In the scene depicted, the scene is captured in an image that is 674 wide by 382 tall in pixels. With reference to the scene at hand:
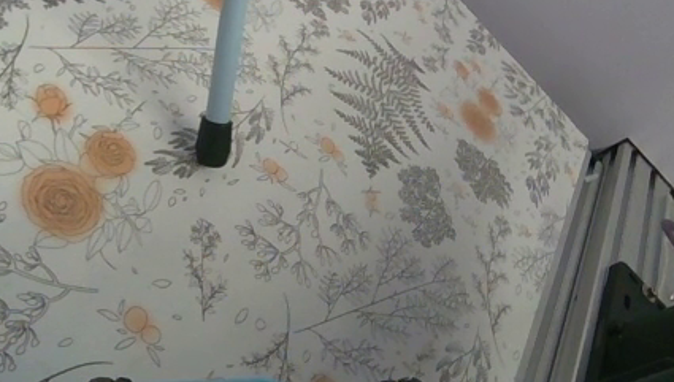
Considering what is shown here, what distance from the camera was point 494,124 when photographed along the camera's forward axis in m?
0.618

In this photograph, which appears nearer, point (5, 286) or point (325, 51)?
point (5, 286)

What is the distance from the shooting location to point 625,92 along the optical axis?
755 millimetres

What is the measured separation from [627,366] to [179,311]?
0.337 meters

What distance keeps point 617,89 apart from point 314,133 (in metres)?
0.433

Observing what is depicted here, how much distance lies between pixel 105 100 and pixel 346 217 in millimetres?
165

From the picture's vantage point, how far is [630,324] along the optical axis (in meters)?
0.528

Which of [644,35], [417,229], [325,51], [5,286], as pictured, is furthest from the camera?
[644,35]

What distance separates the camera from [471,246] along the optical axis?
504mm

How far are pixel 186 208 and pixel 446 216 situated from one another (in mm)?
214

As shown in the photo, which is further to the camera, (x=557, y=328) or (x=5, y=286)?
(x=557, y=328)

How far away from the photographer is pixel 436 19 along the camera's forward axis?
0.650 metres

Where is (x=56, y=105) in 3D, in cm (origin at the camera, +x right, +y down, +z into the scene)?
(-14.2, -4.3, 33.1)

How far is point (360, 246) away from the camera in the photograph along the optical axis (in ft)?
1.404

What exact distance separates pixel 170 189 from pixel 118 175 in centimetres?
3.0

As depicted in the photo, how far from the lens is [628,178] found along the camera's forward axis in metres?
0.743

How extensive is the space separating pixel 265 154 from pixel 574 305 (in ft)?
0.931

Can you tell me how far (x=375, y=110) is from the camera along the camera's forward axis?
1.677ft

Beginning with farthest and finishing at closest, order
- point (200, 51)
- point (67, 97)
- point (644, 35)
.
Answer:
point (644, 35)
point (200, 51)
point (67, 97)

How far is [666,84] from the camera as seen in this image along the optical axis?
73.5 centimetres

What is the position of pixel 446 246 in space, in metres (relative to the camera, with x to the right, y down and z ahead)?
(0.073, 0.037, 0.485)

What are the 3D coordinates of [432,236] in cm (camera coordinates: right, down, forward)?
(6.2, 3.1, 48.0)

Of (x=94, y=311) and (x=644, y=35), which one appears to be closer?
(x=94, y=311)
